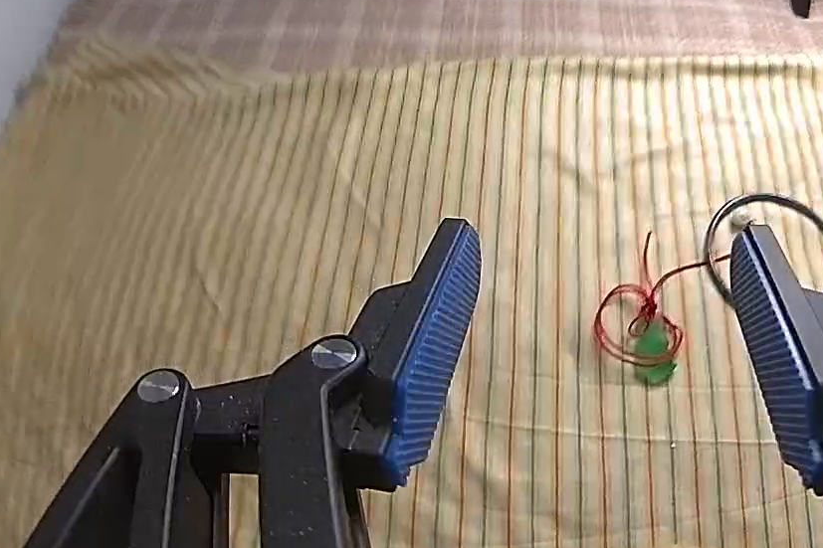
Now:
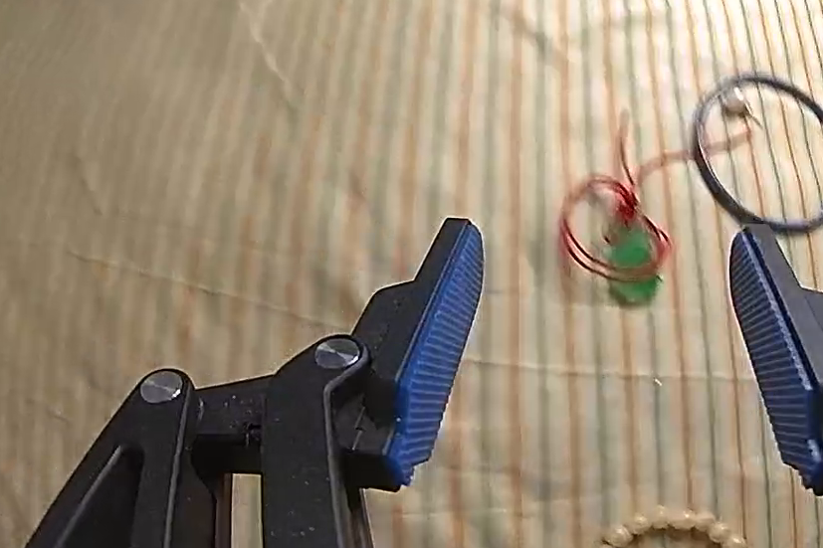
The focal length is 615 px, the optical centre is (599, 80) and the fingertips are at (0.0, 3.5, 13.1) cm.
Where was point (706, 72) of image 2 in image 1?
[717, 194]
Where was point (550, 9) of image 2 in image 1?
[585, 148]
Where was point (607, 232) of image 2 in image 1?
[632, 328]
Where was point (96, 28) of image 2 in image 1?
[203, 159]
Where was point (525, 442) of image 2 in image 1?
[565, 491]
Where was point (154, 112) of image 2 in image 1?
[262, 232]
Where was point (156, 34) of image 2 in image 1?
[260, 168]
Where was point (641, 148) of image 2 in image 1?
[661, 261]
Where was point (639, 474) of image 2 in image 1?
[657, 519]
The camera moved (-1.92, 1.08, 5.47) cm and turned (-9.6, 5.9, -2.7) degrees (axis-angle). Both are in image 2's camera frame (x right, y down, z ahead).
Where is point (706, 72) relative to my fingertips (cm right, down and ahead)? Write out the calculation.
Same point in image 1: (717, 194)
Lens distortion: small
Without the rotation = (717, 194) rotated by (9.6, -5.9, 2.7) degrees = (648, 93)
Disparity in x = 648 - 706 = -58 px
Pixels from centre = 648 - 599 = 49 px
Depth = (focal length × move right - pixels from centre × move ahead) / disparity = (615 × (-1.92) - 49 × 5.47) / (-58) = (-1180.8 - 268.03) / (-58) = -1448.83 / (-58) = 25.0 cm
Right of the camera = (x - centre x) × depth / focal length = (706 - 599) × 25.0 / 615 = 4.3 cm
Down from the camera = (y - centre y) × depth / focal length = (72 - 80) × 25.0 / 615 = -0.3 cm
From the fingertips = (right, down, depth) - fingertips = (4.3, -0.3, 25.0) - (0.0, 3.5, 13.1) = (4.3, -3.8, 11.9) cm
Would closing now pinch that exact spot? no
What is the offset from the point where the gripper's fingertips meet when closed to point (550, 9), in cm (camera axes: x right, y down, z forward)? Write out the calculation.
Same point in image 1: (585, 148)
Lens distortion: small
Without the rotation = (585, 148) rotated by (9.6, -5.9, 2.7) degrees = (521, 42)
Disparity in y = 42 - 9 = 33 px
Pixels from centre = 42 - 80 = -38 px
Depth = (focal length × move down - pixels from centre × move ahead) / disparity = (615 × 1.08 - (-38) × 5.47) / 33 = (664.2 - (-207.86)) / 33 = 872.06 / 33 = 26.4 cm
Right of the camera = (x - centre x) × depth / focal length = (550 - 599) × 26.4 / 615 = -2.1 cm
Down from the camera = (y - centre y) × depth / focal length = (9 - 80) × 26.4 / 615 = -3.0 cm
From the fingertips = (right, down, depth) - fingertips = (-2.1, -3.0, 26.4) - (0.0, 3.5, 13.1) = (-2.1, -6.5, 13.3) cm
Would closing now pinch that exact spot? no
